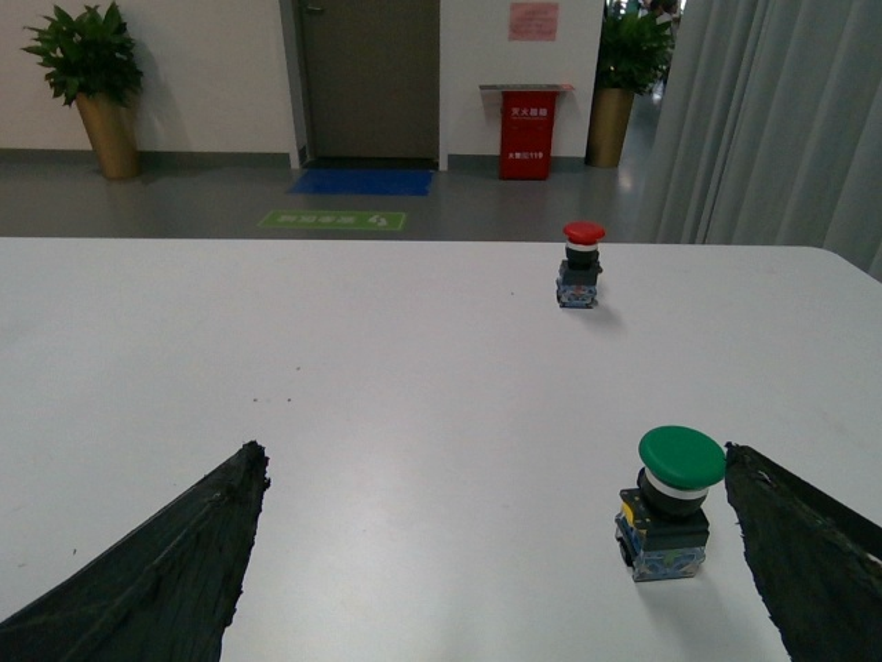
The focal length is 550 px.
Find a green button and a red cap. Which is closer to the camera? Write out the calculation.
Green button: pixel (684, 458), depth ≈ 23.7 cm
Red cap: pixel (583, 233), depth ≈ 48.8 cm
Compare the depths: 23.7 < 48.8
Closer to the camera: green button
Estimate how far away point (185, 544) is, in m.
0.07
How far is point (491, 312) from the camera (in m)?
0.51
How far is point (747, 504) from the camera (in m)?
0.09
